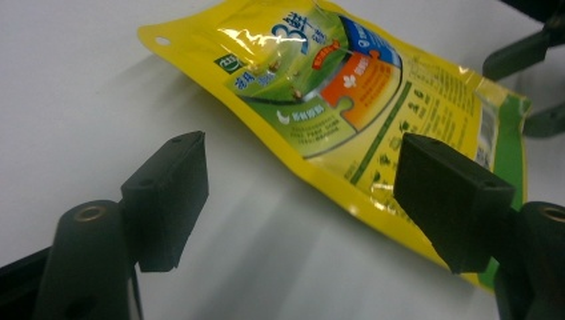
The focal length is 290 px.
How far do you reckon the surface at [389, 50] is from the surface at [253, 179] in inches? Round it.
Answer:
5
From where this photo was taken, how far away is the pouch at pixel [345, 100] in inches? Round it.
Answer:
6
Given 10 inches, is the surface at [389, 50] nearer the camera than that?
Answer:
yes
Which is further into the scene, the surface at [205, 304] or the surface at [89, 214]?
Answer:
surface at [205, 304]
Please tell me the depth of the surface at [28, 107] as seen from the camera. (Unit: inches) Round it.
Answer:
5
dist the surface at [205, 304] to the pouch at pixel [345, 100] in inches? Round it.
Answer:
5
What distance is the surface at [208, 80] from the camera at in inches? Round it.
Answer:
5
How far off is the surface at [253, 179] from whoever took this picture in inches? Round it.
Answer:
6
